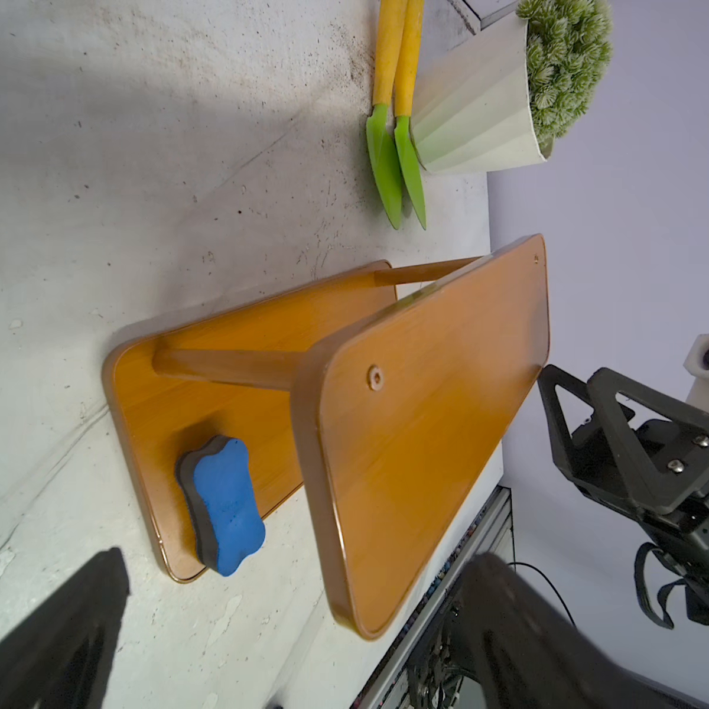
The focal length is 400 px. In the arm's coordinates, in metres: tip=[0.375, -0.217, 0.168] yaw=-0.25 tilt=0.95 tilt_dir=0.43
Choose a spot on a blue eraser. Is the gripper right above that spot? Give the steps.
Blue eraser: pixel (213, 476)
Spot straight below the gripper: (76, 473)
Offset right in the picture ≈ 0.057 m
Offset up in the picture ≈ -0.005 m
Picture right, in the arm's axes = (cos(yaw), sin(yaw)) = (cos(-0.25), sin(-0.25)) = (0.969, -0.247)
Picture up, in the arm's axes = (-sin(yaw), cos(yaw)) = (0.247, 0.969)
Move = offset right * picture right + offset up * picture up = 0.057 * (0.969, -0.247) + (-0.005) * (0.247, 0.969) = (0.054, -0.019) m
Target = tip + move = (0.375, -0.217) + (0.054, -0.019) = (0.429, -0.236) m
Length of the move = sqrt(0.054^2 + (-0.019)^2) = 0.057 m
Lined up (within 0.02 m)? 0.057 >= 0.02, so no
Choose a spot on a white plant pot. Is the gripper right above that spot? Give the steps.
White plant pot: pixel (473, 129)
Spot straight below the gripper: (76, 473)
Offset right in the picture ≈ 0.331 m
Offset up in the picture ≈ 0.280 m
Picture right, in the arm's axes = (cos(yaw), sin(yaw)) = (cos(-0.25), sin(-0.25)) = (0.969, -0.247)
Picture up, in the arm's axes = (-sin(yaw), cos(yaw)) = (0.247, 0.969)
Move = offset right * picture right + offset up * picture up = 0.331 * (0.969, -0.247) + 0.280 * (0.247, 0.969) = (0.390, 0.190) m
Target = tip + move = (0.375, -0.217) + (0.390, 0.190) = (0.765, -0.027) m
Length of the move = sqrt(0.390^2 + 0.190^2) = 0.434 m
Lined up (within 0.02 m)? 0.434 >= 0.02, so no
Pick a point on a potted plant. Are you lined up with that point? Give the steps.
Potted plant: pixel (505, 94)
Spot straight below the gripper: (76, 473)
Offset right in the picture ≈ 0.317 m
Offset up in the picture ≈ 0.290 m
Picture right, in the arm's axes = (cos(yaw), sin(yaw)) = (cos(-0.25), sin(-0.25)) = (0.969, -0.247)
Picture up, in the arm's axes = (-sin(yaw), cos(yaw)) = (0.247, 0.969)
Move = offset right * picture right + offset up * picture up = 0.317 * (0.969, -0.247) + 0.290 * (0.247, 0.969) = (0.379, 0.203) m
Target = tip + move = (0.375, -0.217) + (0.379, 0.203) = (0.754, -0.014) m
Length of the move = sqrt(0.379^2 + 0.203^2) = 0.430 m
Lined up (within 0.02 m)? 0.430 >= 0.02, so no
